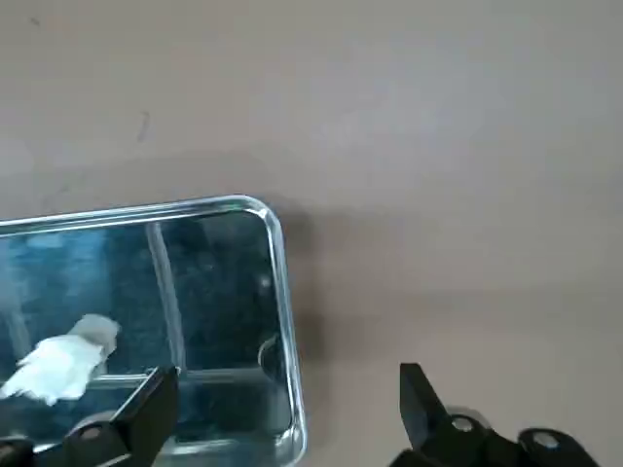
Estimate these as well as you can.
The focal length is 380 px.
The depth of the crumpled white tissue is 10.6 inches.
